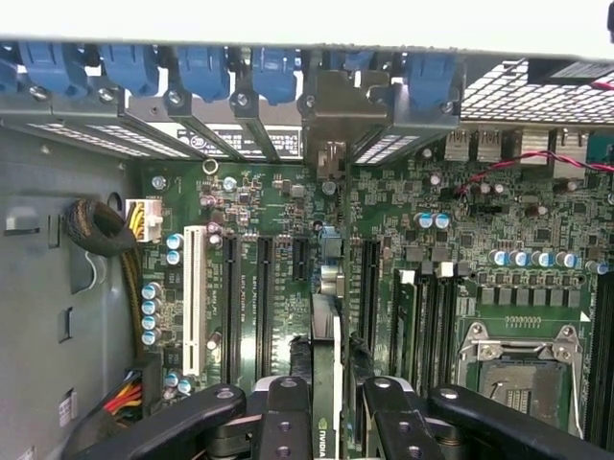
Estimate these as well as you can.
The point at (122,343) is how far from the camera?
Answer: 0.217 meters
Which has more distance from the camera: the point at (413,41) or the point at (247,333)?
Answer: the point at (247,333)
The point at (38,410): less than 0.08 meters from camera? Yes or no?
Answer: no
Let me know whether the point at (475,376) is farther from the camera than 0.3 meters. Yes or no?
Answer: no
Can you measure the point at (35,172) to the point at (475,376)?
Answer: 0.250 meters
